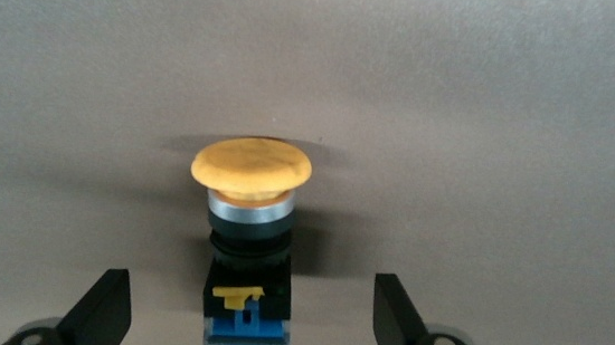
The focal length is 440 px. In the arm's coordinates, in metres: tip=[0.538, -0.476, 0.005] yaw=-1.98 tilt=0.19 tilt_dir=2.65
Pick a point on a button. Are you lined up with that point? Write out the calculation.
Button: pixel (249, 248)
Spot straight below the gripper: (252, 299)
Error right in the image ≈ 0.001 m
Error up in the image ≈ 0.031 m
Image right, in the arm's axes = (cos(yaw), sin(yaw)) = (cos(-1.98), sin(-1.98)) = (-0.398, -0.917)
Image up, in the arm's axes = (-sin(yaw), cos(yaw)) = (0.917, -0.398)
Move = error right × image right + error up × image up = 0.001 × (-0.398, -0.917) + 0.031 × (0.917, -0.398) = (0.028, -0.013) m
Target = tip + move = (0.538, -0.476) + (0.028, -0.013) = (0.566, -0.489) m
Distance to move = √(0.028² + (-0.013)²) = 0.031 m
Lined up (within 0.02 m)? 0.031 ≥ 0.02, so no
